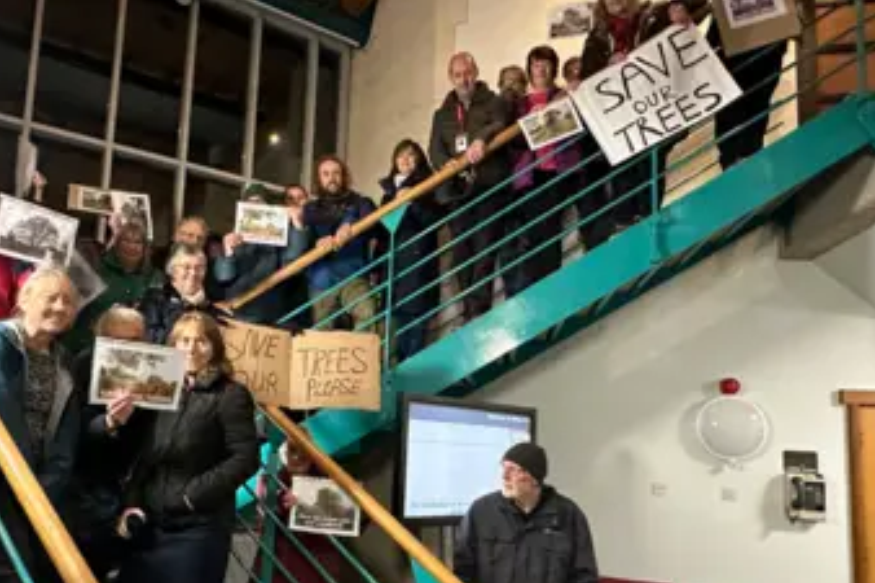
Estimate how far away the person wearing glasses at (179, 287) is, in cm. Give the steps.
Opposite edges: (202, 249), (147, 339)
Physical span ≈ 38.9 cm
Apparent span = √((202 − 147)² + (339 − 249)²) = 105 px
Focal length ≈ 780 px
Depth = focal length × physical span / apparent span = 780 × 38.9 / 105 = 289.0 cm
